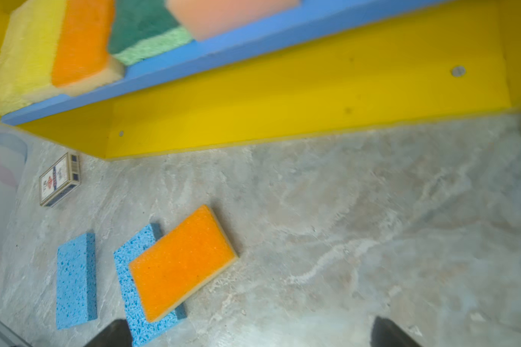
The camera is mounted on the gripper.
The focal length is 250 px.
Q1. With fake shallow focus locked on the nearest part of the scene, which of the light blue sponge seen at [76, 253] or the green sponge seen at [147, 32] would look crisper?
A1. the green sponge

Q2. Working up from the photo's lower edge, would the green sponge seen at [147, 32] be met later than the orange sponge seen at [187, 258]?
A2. yes

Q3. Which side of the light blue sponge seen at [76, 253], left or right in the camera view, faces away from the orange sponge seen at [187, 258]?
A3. left

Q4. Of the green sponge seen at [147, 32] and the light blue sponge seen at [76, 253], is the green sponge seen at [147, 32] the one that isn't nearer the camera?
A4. no

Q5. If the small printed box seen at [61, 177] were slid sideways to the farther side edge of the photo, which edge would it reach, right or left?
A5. right

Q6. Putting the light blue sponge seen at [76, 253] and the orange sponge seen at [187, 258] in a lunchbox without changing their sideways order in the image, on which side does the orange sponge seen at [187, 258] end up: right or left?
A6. right

